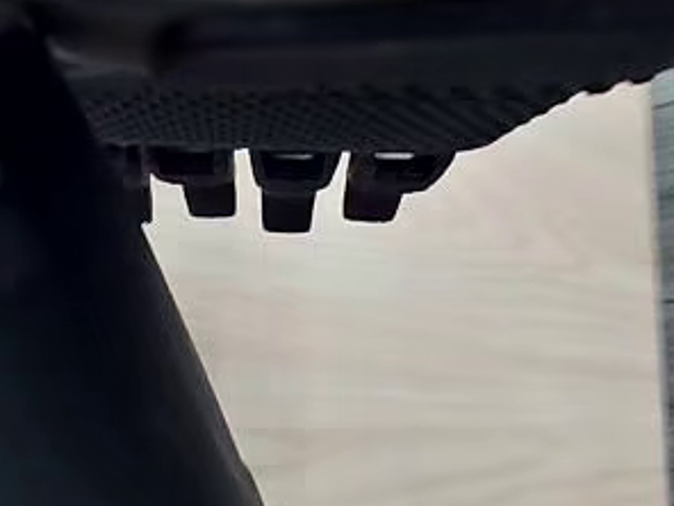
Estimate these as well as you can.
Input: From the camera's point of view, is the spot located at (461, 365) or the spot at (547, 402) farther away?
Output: The spot at (547, 402)
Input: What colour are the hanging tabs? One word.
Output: Black
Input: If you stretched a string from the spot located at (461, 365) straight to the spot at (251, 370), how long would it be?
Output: 16.0 centimetres
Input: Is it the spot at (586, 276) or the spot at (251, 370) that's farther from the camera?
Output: The spot at (586, 276)
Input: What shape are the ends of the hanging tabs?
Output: Roughly rectangular, slightly tapered
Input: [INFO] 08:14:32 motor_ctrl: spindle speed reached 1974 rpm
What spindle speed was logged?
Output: 1974 rpm
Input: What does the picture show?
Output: A close view of dark, partly textured parts with several short tabs hanging down, in front of a pale surface with faint wood-like grain.
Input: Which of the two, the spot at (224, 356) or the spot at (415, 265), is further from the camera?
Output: The spot at (415, 265)
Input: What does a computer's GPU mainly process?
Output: Graphics and parallel calculations
